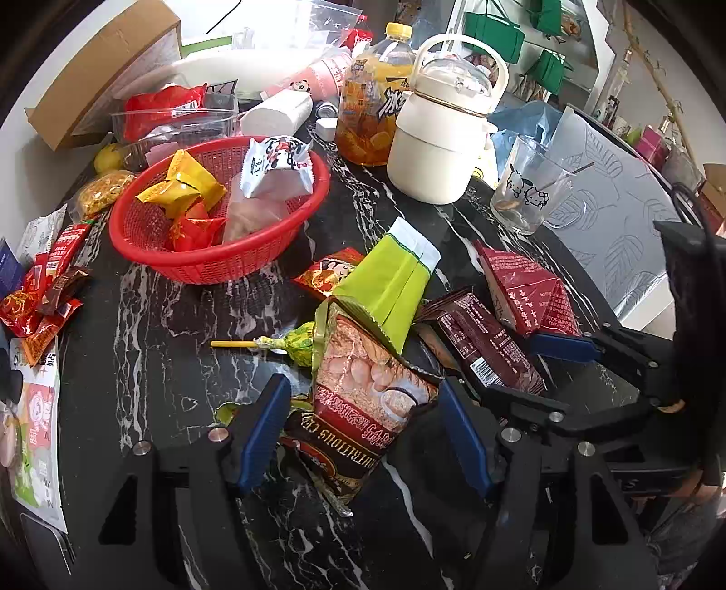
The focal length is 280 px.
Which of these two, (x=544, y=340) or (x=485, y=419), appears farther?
(x=544, y=340)

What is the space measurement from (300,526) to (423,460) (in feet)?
0.26

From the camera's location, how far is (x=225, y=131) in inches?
12.07

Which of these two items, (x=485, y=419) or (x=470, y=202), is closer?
(x=485, y=419)

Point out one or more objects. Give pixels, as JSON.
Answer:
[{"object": "cereal packet", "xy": [363, 400]}]

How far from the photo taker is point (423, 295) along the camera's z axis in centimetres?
21.5

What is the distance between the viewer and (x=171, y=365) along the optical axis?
14.7 cm

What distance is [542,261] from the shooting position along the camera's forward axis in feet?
0.92

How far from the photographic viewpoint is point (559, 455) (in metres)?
0.06

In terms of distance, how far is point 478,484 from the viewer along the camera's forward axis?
0.212 ft

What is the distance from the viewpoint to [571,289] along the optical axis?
0.26 meters

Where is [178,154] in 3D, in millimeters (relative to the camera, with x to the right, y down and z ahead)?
(-173, -145, 191)

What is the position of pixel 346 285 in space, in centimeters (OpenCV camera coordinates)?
(-0.8, -1.2, 15.5)

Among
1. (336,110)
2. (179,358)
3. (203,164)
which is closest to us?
(179,358)

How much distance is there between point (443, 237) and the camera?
0.27 meters

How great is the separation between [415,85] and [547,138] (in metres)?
1.58

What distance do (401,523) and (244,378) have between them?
0.12 m

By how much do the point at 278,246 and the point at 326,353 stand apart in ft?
0.31
